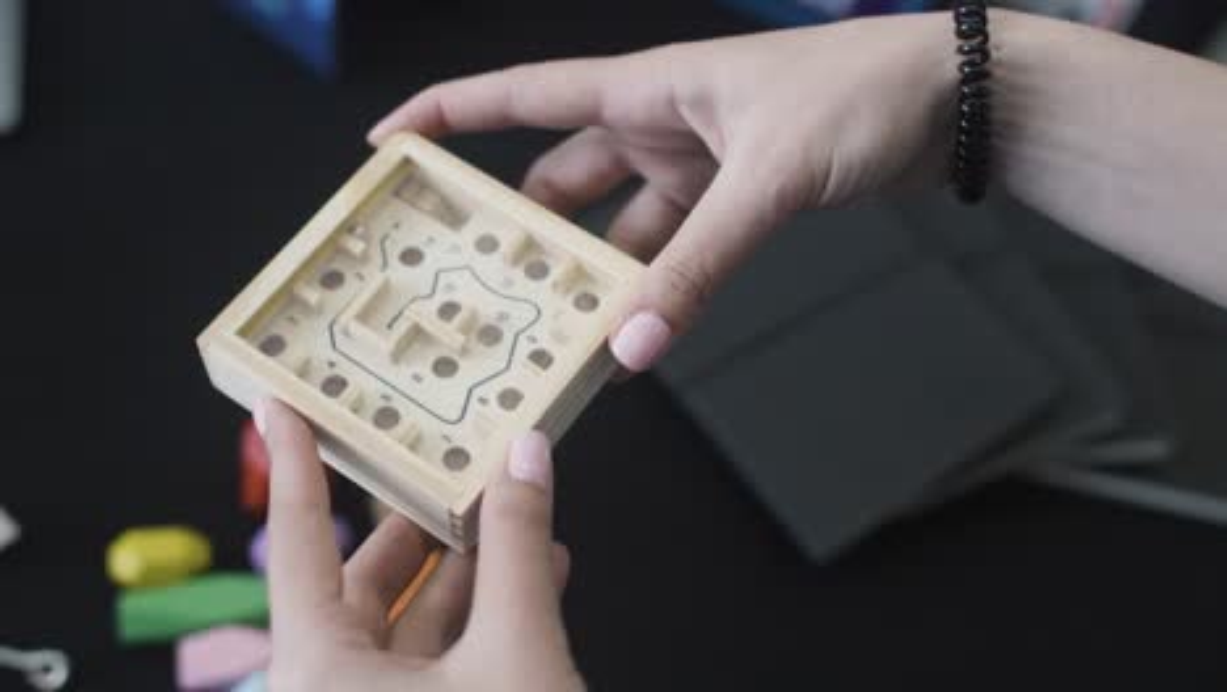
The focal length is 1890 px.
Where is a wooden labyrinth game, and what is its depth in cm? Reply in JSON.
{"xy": [426, 328], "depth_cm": 54.6}
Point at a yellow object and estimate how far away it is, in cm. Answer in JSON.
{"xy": [158, 557], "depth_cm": 61.3}
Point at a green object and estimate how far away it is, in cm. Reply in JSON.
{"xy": [190, 606], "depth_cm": 60.7}
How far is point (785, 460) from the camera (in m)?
0.66
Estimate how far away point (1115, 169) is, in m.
0.56
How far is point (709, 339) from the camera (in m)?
0.68
